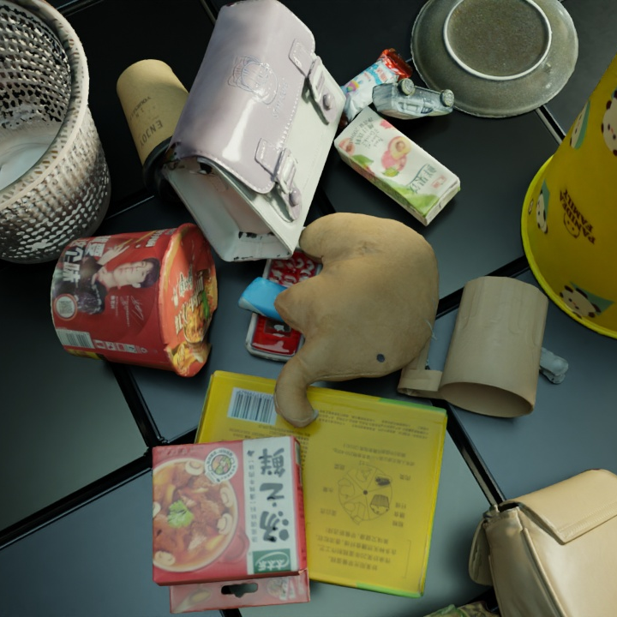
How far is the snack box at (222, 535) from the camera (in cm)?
61.2
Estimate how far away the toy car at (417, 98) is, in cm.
78.9
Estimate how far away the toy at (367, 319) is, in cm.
68.5
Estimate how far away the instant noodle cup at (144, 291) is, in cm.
70.3
